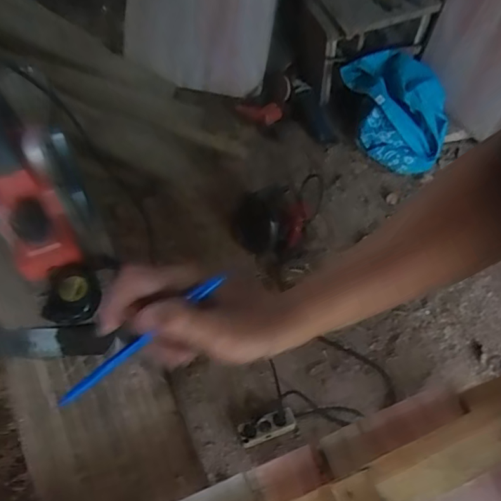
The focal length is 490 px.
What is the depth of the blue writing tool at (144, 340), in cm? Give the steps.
Edges: (58, 402), (223, 275)
Actual span across the line of sight ≈ 15.4 cm
Apparent span = √((223 − 58)² + (402 − 275)²) = 208 px
Depth = focal length × actual span / apparent span = 490 × 15.4 / 208 = 36.3 cm
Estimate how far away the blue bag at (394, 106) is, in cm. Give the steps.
Edges: (398, 48), (398, 174)
Actual span across the line of sight ≈ 40.2 cm
Apparent span = 174 − 48 = 126 px
Depth = focal length × actual span / apparent span = 490 × 40.2 / 126 = 156.3 cm
